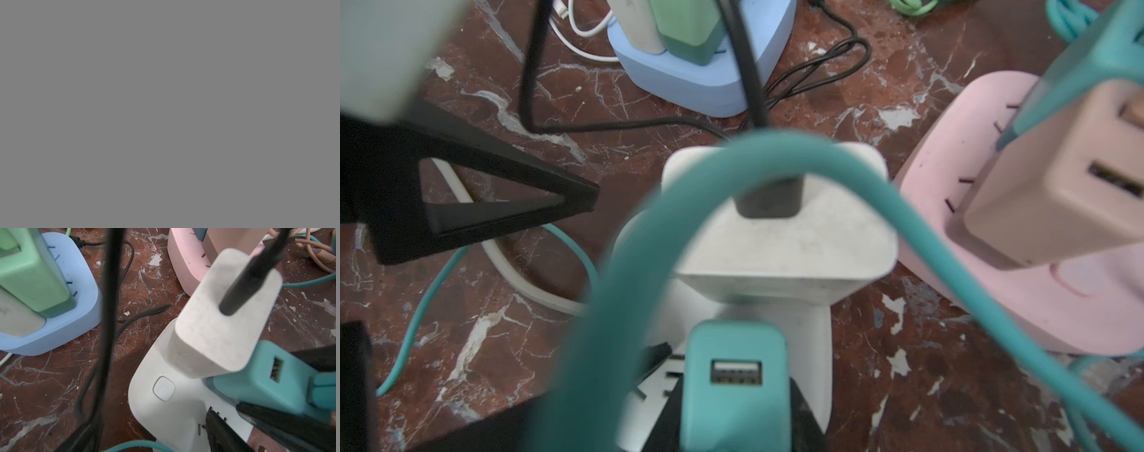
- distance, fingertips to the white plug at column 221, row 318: 7.7 cm
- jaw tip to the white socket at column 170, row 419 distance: 1.4 cm
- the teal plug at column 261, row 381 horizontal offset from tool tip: right by 5.0 cm
